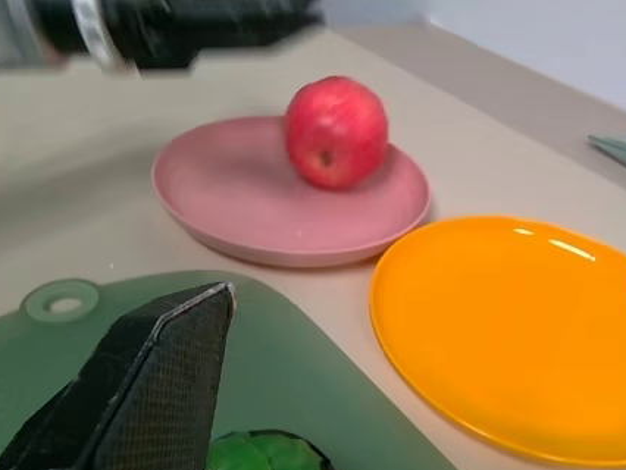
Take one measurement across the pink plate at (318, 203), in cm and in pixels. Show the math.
Actual size ≈ 18.8 cm
Endpoints: (155, 160), (411, 229)
Size in the image = √((411 - 155)² + (229 - 160)²) = 265 px
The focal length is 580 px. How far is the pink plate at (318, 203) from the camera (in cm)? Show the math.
Distance = focal length · actual size / size in the image = 580 · 18.8 / 265 = 41.1 cm
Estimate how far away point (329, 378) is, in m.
0.287
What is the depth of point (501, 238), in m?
0.403
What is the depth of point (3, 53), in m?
0.284
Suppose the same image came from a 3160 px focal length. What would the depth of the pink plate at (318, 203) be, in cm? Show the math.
Distance = focal length · actual size / size in the image = 3160 · 18.8 / 265 = 224.2 cm
